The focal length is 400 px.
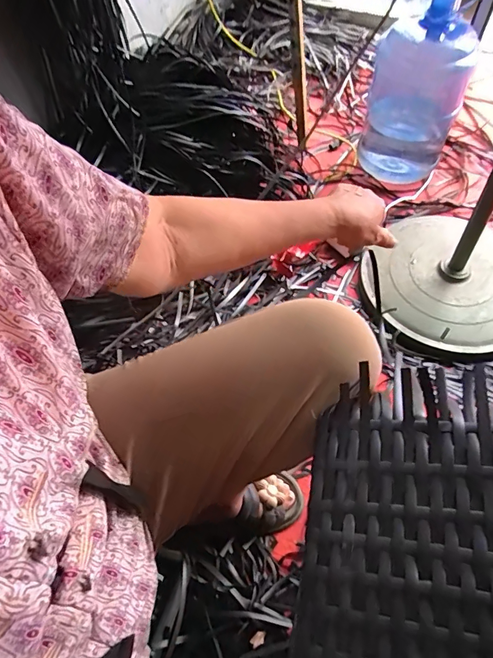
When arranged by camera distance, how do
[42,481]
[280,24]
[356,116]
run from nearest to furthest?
1. [42,481]
2. [356,116]
3. [280,24]

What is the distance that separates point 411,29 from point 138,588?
1.315m

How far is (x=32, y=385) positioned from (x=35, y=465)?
0.166 ft

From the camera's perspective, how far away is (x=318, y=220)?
0.482 meters

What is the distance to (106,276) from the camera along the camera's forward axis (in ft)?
1.108

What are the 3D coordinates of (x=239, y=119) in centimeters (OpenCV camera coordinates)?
(-2.0, -64.4, 128.4)

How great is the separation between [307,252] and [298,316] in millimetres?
721

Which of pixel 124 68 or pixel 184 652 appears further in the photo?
pixel 124 68

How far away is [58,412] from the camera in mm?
251

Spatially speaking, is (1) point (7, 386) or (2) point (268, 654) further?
(2) point (268, 654)

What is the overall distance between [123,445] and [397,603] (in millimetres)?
271

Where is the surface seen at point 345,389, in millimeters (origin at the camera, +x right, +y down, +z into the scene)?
(89, 55, 358)

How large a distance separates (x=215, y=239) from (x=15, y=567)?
32.7 centimetres

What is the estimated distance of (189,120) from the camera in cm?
127.4

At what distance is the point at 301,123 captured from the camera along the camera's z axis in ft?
4.312

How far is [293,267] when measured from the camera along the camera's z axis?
107.3 centimetres

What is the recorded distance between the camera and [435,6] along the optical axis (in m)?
1.041

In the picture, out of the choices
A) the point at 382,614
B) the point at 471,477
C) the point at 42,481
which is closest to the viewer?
the point at 42,481

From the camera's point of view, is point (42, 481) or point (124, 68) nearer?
point (42, 481)

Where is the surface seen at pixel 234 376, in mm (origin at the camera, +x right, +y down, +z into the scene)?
(-12, 48, 402)

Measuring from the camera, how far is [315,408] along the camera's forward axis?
373mm

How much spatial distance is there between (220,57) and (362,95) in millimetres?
581

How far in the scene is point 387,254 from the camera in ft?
3.455
